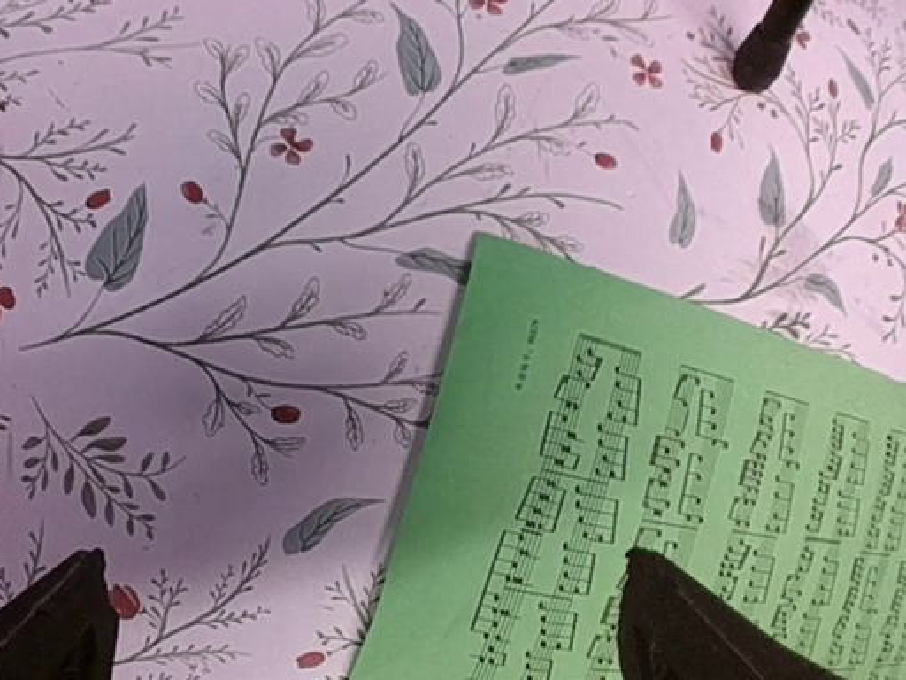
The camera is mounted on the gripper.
> Which vertical edge of the frame is not the closest one to the floral cloth at (154,271), right or left?
right
> When the gripper slides sideways to push the green page at (614,417), which side of the gripper leads, left or right, from the camera's view?
right
